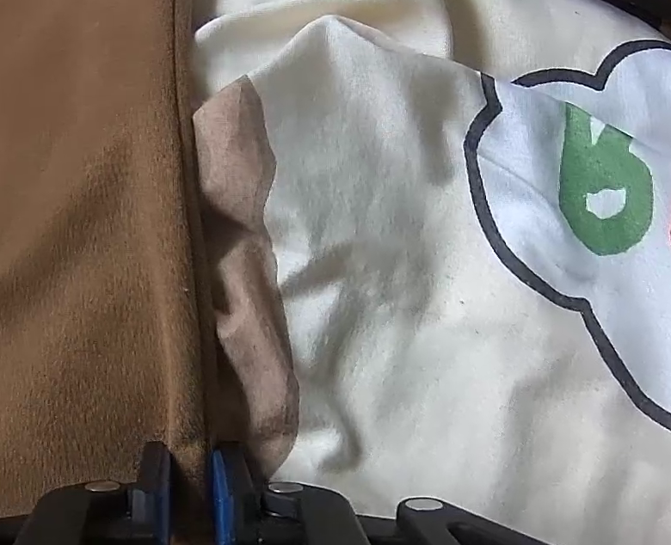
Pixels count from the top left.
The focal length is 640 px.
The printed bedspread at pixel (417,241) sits 0.166 m from the camera.
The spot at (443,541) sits 0.081 m from the camera.
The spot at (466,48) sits 0.180 m from the camera.
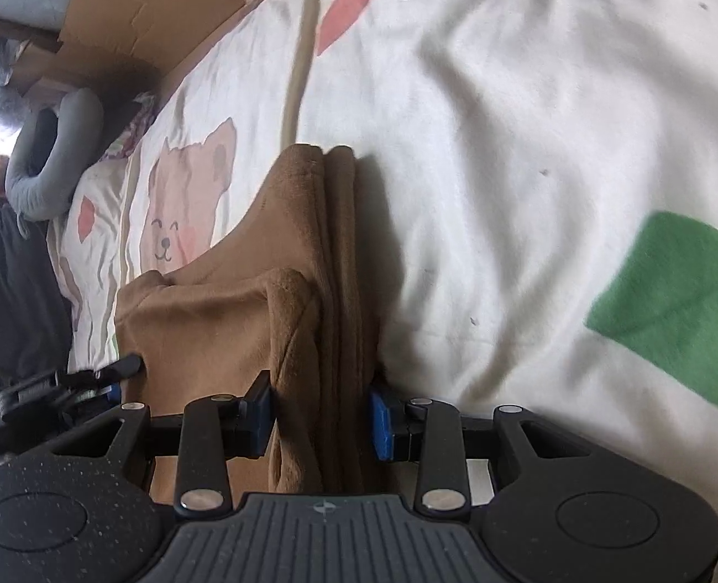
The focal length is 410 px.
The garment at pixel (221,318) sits 0.185 m from the camera.
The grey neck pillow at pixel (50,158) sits 0.530 m from the camera.
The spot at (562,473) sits 0.062 m from the camera.
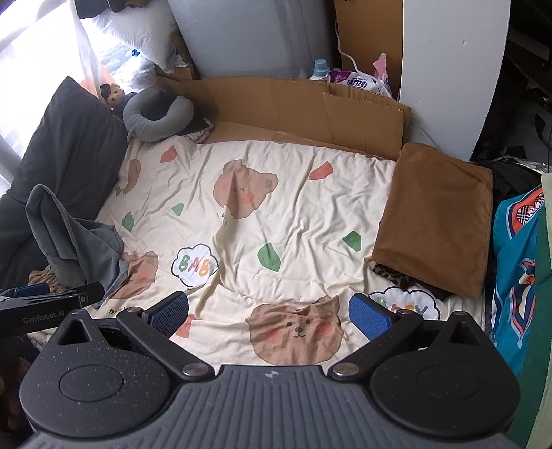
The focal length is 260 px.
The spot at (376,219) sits 0.600 m from the camera.
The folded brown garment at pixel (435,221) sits 0.465 m from the camera.
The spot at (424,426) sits 0.034 m from the camera.
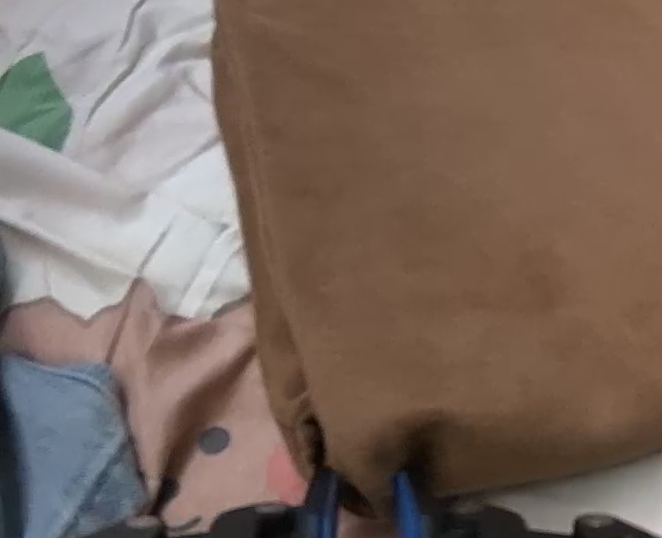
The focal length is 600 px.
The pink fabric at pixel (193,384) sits 0.193 m from the camera.
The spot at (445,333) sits 0.195 m from the camera.
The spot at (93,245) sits 0.233 m from the camera.
